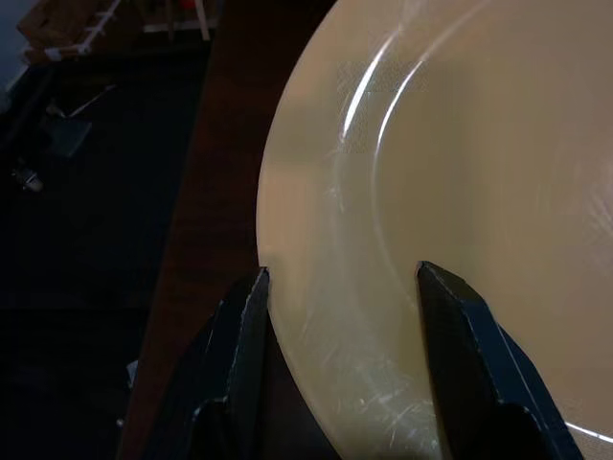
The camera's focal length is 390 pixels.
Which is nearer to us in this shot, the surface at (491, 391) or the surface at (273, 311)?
the surface at (491, 391)
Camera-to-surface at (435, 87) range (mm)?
roughly 124 mm
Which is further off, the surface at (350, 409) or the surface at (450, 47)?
the surface at (450, 47)
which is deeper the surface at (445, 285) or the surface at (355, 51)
the surface at (355, 51)
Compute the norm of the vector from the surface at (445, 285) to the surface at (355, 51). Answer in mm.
roughly 79 mm
